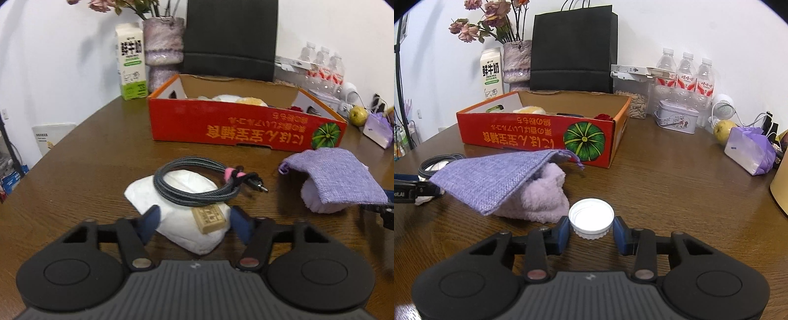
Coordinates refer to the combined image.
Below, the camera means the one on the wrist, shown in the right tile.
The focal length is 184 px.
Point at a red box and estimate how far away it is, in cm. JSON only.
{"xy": [539, 134], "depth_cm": 26.2}
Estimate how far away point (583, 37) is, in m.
0.39
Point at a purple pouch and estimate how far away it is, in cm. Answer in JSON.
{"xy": [497, 176], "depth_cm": 13.4}
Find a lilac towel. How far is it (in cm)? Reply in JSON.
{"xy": [544, 197], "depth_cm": 14.6}
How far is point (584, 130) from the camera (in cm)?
23.7
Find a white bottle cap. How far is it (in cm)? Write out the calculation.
Location: (591, 218)
Edges: (569, 218), (613, 218)
Apparent size = 613 − 569 = 44 px
Actual size ≈ 3.2 cm
Depth = focal length × actual size ÷ apparent size = 184 × 3.2 ÷ 44 = 13.4 cm
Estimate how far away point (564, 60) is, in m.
0.45
